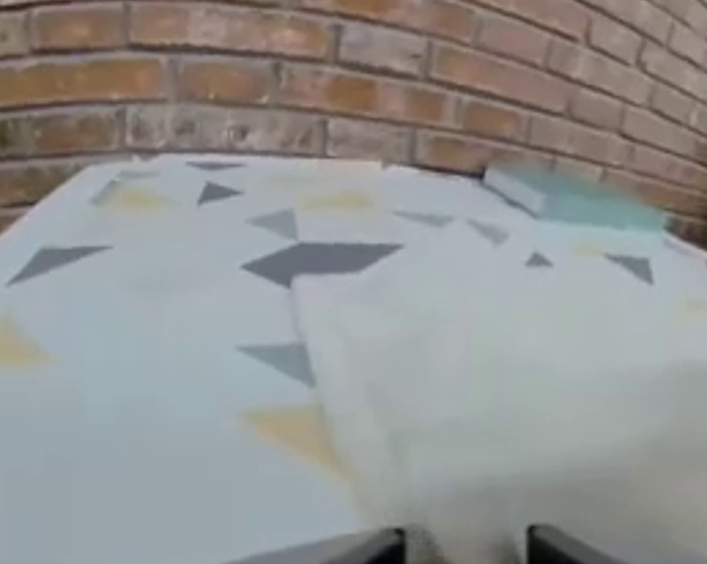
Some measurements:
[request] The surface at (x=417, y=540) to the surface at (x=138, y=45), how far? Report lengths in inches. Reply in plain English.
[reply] The surface at (x=417, y=540) and the surface at (x=138, y=45) sit about 21.7 in from each other.
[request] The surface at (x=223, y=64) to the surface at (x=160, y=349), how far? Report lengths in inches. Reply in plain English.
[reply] The surface at (x=223, y=64) and the surface at (x=160, y=349) sit about 16.0 in from each other.
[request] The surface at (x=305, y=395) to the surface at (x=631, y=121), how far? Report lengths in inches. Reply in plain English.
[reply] The surface at (x=305, y=395) and the surface at (x=631, y=121) sit about 29.0 in from each other.
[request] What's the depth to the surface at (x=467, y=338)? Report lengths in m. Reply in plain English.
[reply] The range from the camera to the surface at (x=467, y=338) is 0.212 m.
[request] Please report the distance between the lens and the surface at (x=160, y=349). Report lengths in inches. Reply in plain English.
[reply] The surface at (x=160, y=349) sits 7.4 in from the camera.
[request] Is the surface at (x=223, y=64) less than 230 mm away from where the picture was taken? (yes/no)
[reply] no
